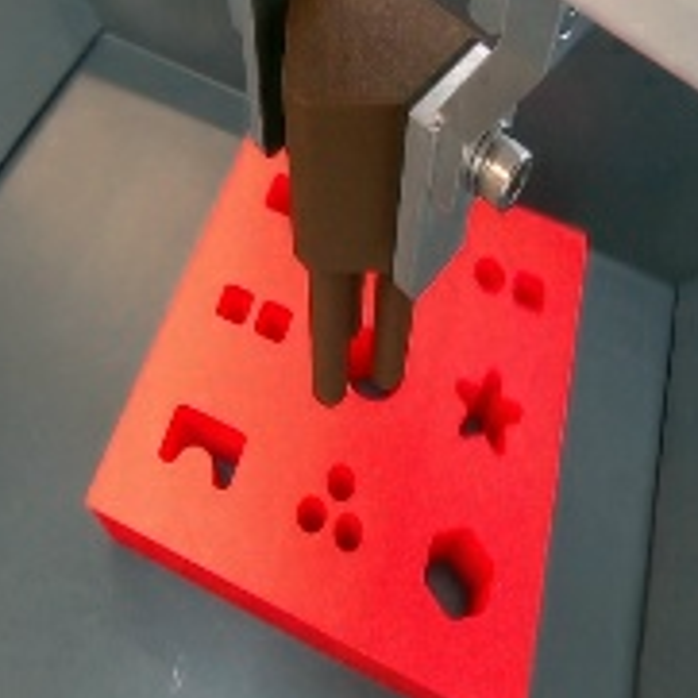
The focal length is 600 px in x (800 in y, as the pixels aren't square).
Looking from the camera, how much further away is point <692, 221> than point <472, 491>?
A: 3.4 inches
B: 0.9 inches
C: 1.4 inches
D: 2.2 inches
A
Guess how far point <75, 241> is from the lens.
A: 11.6 inches
B: 16.7 inches
C: 23.9 inches
B
By what amount is point <534, 526> deeper than point <387, 98>?
A: 3.7 inches
B: 8.0 inches
C: 5.4 inches
D: 2.5 inches
B
Please tell me the depth of point <568, 264> as seen from the camera.
A: 8.4 inches
B: 15.1 inches
B
Distance of point <17, 611> from the lens?
A: 35.6 inches
B: 21.7 inches
C: 13.2 inches
C
How far is point <17, 611> away from point <472, 491>?
A: 21.1 inches
B: 10.1 inches
B
